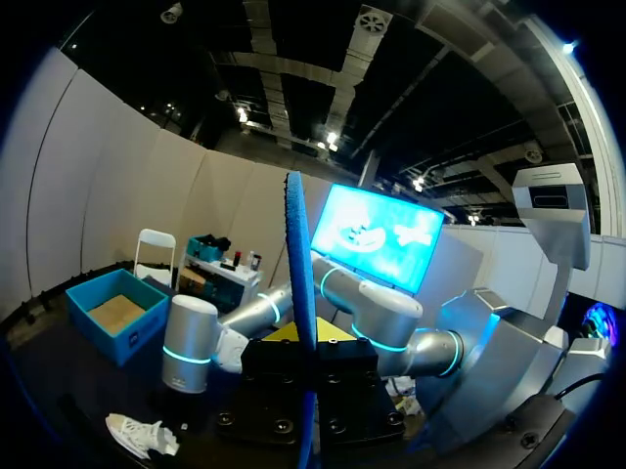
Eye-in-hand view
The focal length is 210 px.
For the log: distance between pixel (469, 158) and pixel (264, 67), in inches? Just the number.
209.2
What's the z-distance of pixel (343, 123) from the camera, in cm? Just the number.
471.7
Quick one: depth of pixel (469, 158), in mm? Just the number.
3759
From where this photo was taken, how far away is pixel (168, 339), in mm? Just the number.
277
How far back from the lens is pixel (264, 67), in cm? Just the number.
334.0
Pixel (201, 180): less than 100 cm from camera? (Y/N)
N
